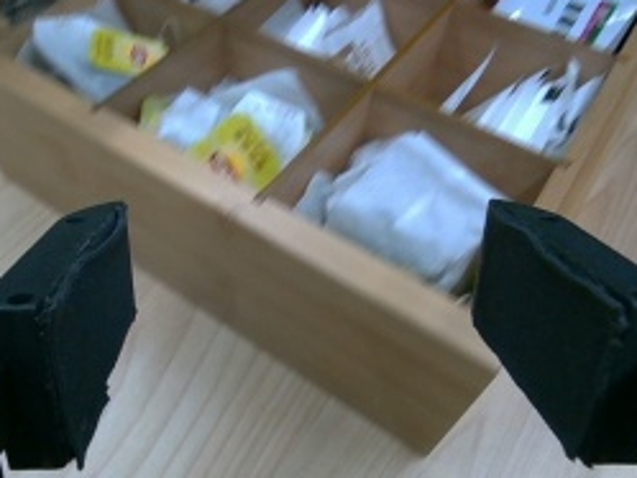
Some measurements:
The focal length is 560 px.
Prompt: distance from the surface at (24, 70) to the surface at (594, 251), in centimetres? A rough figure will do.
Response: ~19cm

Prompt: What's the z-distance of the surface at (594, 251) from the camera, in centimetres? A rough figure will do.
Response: I'd estimate 9cm.

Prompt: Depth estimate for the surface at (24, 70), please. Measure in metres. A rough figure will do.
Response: Maybe 0.19m.

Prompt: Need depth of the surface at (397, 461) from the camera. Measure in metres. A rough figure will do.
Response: Maybe 0.20m.

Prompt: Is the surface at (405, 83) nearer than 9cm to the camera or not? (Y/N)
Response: N

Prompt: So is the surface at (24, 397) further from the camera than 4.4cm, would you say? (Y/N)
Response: Y

